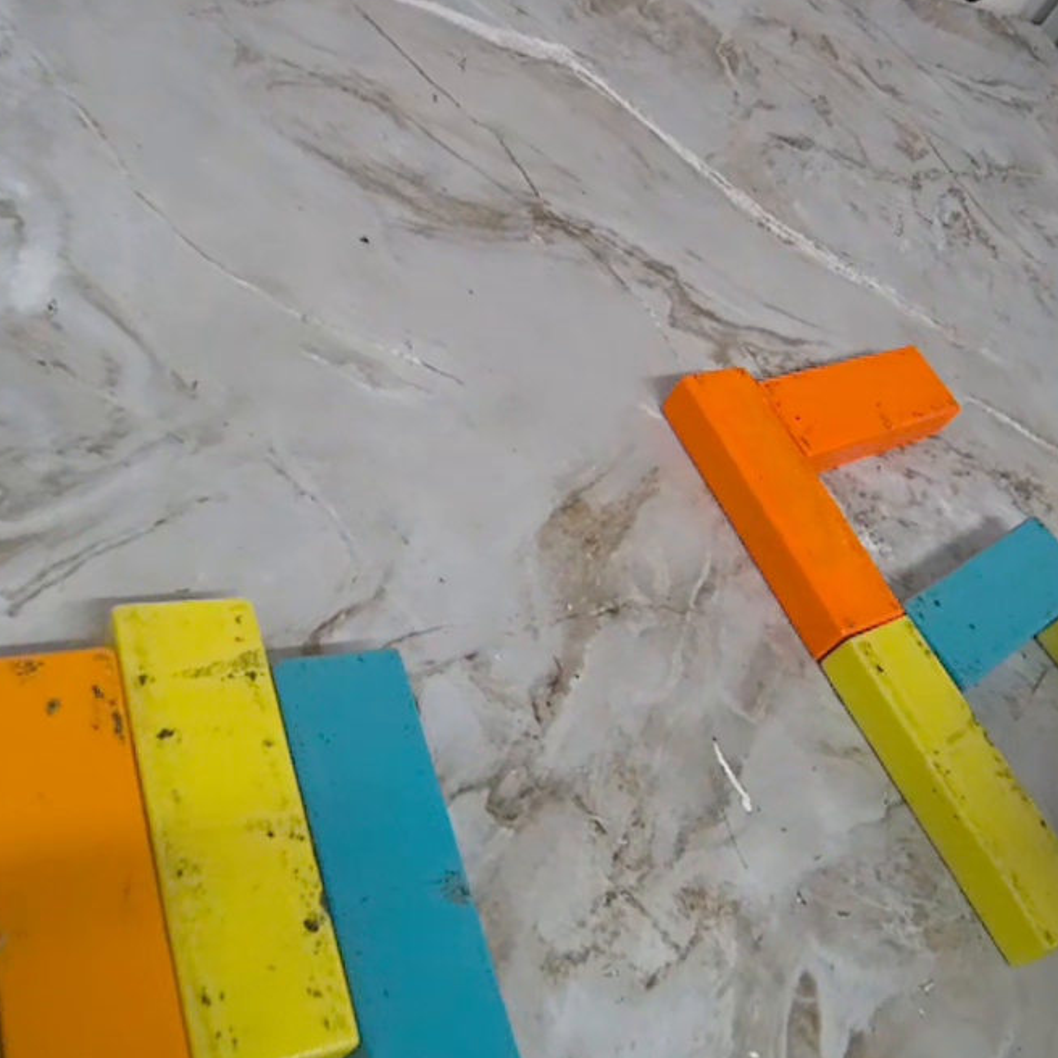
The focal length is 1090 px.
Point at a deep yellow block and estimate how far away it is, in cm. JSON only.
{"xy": [263, 992], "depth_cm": 19.2}
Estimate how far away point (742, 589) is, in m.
0.316
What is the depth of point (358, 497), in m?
0.276
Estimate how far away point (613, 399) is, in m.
0.334
